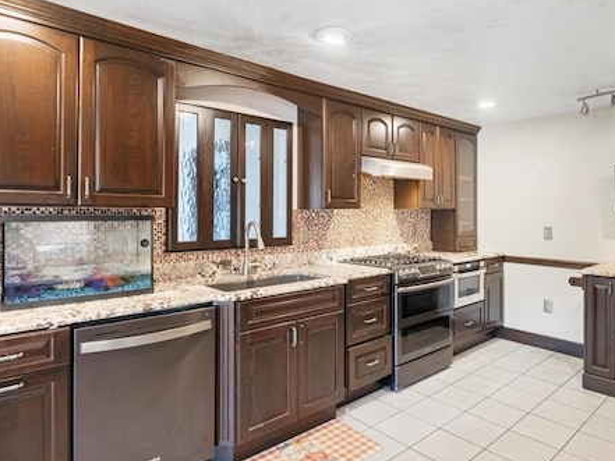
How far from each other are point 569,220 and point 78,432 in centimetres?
402

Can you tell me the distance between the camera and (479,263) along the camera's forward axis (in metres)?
3.87

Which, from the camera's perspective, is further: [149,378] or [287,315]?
[287,315]

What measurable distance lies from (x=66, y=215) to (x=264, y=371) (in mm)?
1335

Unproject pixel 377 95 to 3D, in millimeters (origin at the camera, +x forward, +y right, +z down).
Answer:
(3310, 581, -1113)

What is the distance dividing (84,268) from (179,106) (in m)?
1.13

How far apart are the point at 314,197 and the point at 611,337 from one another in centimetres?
247

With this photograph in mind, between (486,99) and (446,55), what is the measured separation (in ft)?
3.74

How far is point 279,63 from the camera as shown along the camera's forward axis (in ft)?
8.70

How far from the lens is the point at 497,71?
2638 mm

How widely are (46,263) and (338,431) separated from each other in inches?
74.8

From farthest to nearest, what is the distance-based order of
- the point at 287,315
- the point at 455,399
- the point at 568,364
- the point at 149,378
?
the point at 568,364, the point at 455,399, the point at 287,315, the point at 149,378

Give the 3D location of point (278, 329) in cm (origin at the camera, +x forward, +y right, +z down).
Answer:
(245, -16, 57)

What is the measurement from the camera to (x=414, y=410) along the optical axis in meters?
2.85

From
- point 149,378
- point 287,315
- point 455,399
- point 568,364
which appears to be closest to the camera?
point 149,378

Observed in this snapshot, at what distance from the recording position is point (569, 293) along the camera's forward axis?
3713 mm

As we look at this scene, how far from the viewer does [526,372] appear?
11.1 ft

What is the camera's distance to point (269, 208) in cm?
318

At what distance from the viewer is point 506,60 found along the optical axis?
8.00 ft

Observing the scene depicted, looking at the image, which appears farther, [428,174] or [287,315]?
[428,174]

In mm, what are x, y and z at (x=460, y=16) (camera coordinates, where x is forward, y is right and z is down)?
(1899, 747, -1044)

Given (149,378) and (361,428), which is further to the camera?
(361,428)

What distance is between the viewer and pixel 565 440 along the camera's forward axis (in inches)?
93.5
